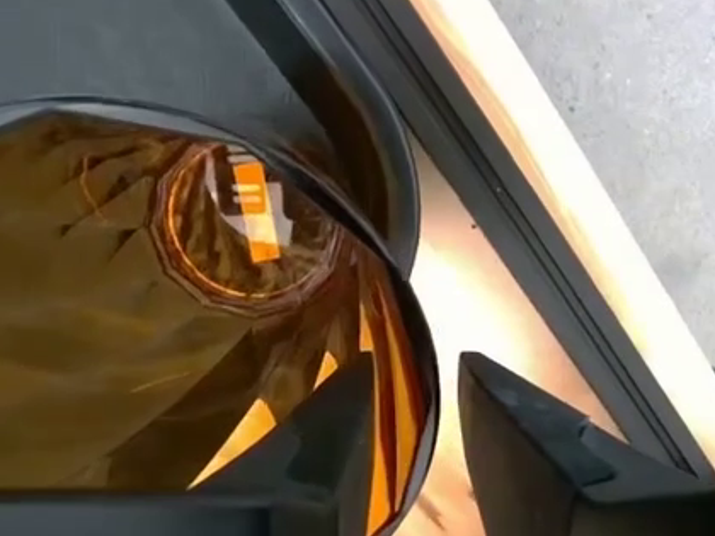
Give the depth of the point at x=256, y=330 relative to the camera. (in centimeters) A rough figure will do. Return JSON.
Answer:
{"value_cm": 19}
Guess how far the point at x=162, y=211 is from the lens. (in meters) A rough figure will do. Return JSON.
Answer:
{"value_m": 0.19}
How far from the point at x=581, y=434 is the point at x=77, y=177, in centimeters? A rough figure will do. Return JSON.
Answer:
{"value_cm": 17}
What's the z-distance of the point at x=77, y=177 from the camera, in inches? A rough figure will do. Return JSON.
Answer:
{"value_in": 7}
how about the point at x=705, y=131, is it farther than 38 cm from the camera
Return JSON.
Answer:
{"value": true}
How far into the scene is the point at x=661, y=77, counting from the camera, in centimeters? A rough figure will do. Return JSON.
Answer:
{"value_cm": 80}
